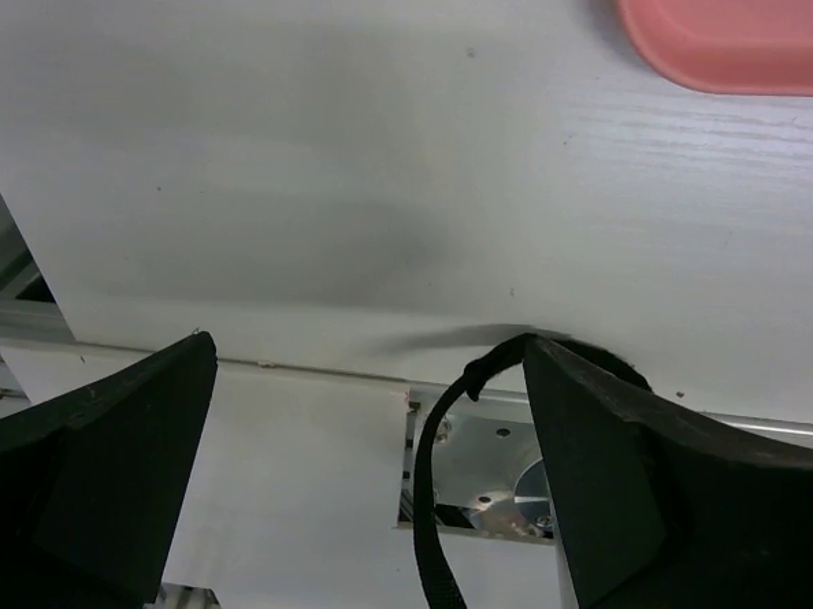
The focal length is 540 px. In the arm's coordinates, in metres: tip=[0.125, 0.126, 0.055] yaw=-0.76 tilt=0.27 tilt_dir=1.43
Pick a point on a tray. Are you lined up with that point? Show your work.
Tray: at (723, 21)
Going straight down, the gripper lands at: (396, 244)
Gap right in the picture ~ 0.083 m
Gap up in the picture ~ 0.077 m
Picture right, in the arm's axes = (cos(yaw), sin(yaw)) = (cos(-0.76), sin(-0.76)) = (0.725, -0.689)
Picture up, in the arm's axes = (-sin(yaw), cos(yaw)) = (0.689, 0.725)
Move = gap right * picture right + gap up * picture up = 0.083 * (0.725, -0.689) + 0.077 * (0.689, 0.725) = (0.113, -0.001) m
Target = tip + move = (0.125, 0.126) + (0.113, -0.001) = (0.238, 0.125) m
Length of the move = sqrt(0.113**2 + (-0.001)**2) = 0.113 m
Lined up (within 0.02 m)? 0.113 >= 0.02, so no
